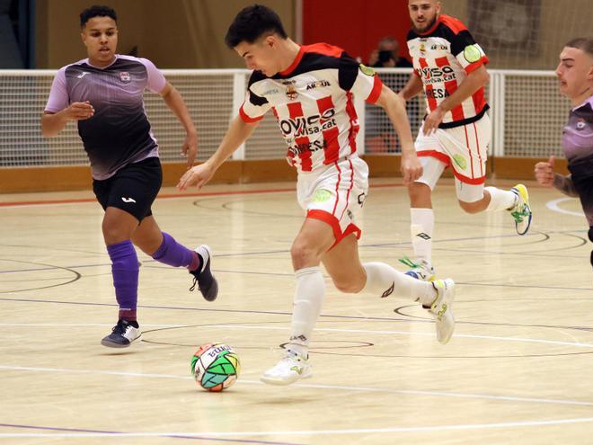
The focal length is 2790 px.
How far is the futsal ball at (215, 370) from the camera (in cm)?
1277.3
